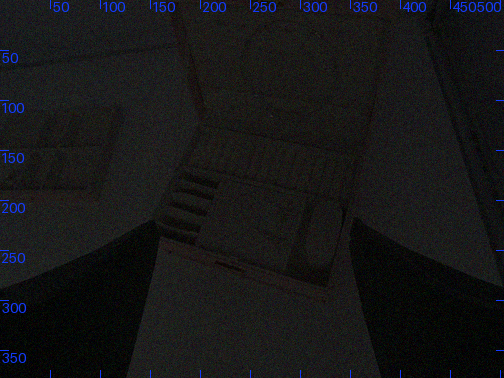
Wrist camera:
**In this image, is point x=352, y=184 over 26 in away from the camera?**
no

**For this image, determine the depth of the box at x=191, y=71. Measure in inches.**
The distance from the camera to the box at x=191, y=71 is 16.6 in.

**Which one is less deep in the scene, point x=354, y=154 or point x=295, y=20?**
Weighing point x=354, y=154 against point x=295, y=20 for camera distance, the nearer is point x=295, y=20.

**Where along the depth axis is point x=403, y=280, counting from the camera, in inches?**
The range from the camera to point x=403, y=280 is 3.8 in.

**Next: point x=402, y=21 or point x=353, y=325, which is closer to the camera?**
Depth-wise, of point x=402, y=21 and point x=353, y=325, the nearer is point x=353, y=325.

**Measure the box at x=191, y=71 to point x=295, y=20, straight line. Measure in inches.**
The distance from the box at x=191, y=71 to point x=295, y=20 is 6.0 in.

